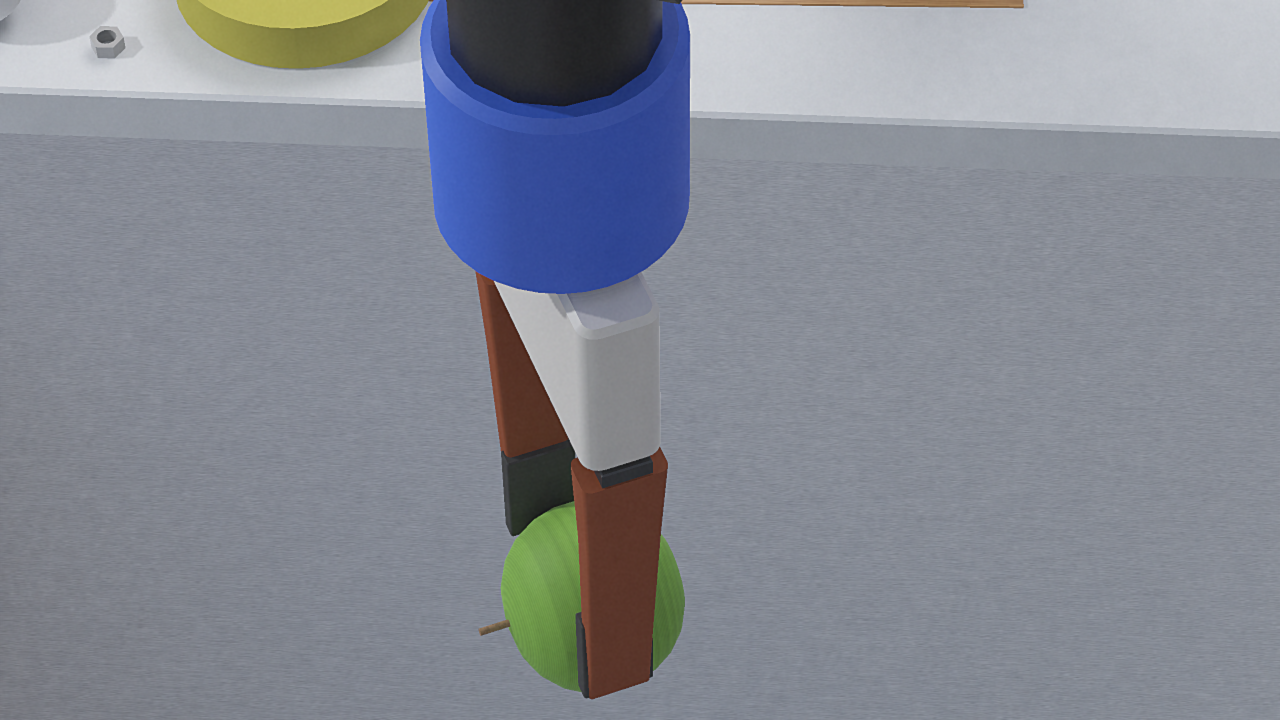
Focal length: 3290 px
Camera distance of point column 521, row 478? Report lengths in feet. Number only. 3.5
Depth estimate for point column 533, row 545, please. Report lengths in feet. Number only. 3.5
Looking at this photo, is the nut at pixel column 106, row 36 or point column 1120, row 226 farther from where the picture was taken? point column 1120, row 226
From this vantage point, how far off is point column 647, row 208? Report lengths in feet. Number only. 2.9
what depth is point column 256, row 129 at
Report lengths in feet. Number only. 4.6
